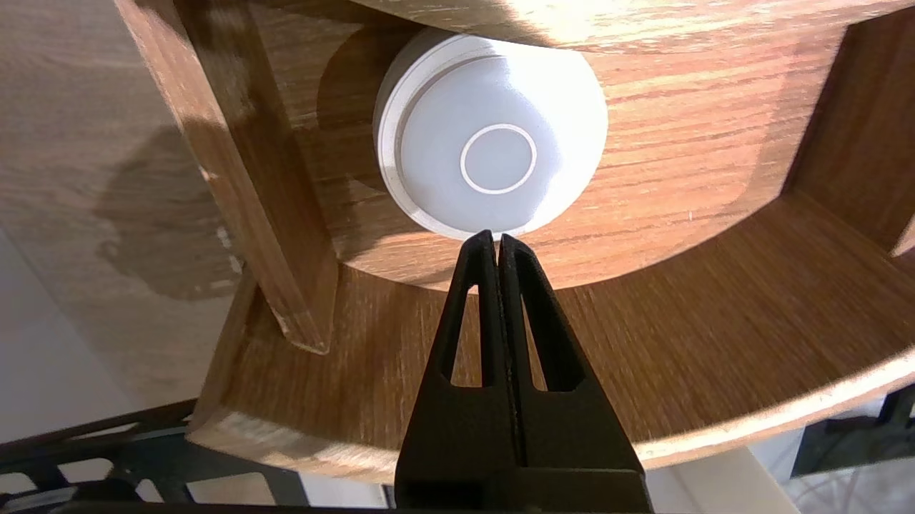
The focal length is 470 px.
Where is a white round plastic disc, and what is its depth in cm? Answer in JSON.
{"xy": [493, 143], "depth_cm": 15.3}
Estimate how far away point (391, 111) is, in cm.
14.8
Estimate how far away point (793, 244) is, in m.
0.232
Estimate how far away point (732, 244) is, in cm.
25.3
